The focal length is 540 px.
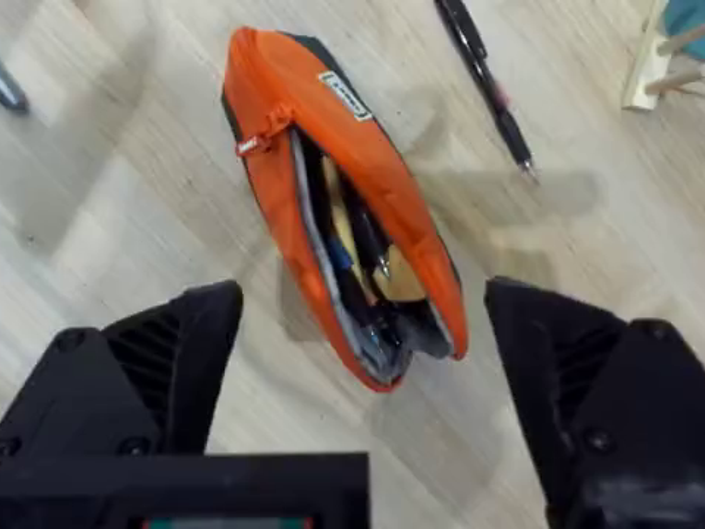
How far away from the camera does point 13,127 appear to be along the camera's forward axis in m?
0.370

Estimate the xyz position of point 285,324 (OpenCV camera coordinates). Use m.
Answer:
(-0.048, 0.043, 0.387)

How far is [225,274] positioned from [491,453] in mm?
235

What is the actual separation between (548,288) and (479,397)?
0.306 ft

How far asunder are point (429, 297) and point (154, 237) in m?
0.206

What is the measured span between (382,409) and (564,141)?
0.228 metres

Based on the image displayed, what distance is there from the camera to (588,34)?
352 millimetres

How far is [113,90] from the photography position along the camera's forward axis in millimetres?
365

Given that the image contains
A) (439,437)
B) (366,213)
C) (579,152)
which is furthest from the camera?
(439,437)

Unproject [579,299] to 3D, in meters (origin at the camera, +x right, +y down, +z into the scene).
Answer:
(0.161, 0.024, 0.379)

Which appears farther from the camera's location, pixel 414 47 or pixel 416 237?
pixel 414 47

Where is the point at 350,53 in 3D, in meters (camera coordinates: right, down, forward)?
(-0.001, -0.141, 0.358)

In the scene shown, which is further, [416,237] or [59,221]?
[59,221]

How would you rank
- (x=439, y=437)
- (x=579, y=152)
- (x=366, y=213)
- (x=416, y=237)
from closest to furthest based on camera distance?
(x=416, y=237) → (x=366, y=213) → (x=579, y=152) → (x=439, y=437)

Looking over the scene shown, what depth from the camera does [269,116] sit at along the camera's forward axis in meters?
0.269

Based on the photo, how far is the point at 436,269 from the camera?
11.16 inches

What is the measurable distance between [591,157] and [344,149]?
0.191 m

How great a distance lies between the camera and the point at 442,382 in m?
0.391

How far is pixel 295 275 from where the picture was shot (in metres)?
0.303

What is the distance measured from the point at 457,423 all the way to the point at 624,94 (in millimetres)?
257

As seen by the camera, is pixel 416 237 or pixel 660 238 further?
pixel 660 238

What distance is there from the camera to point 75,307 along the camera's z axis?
38.9 centimetres

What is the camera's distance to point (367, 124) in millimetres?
308
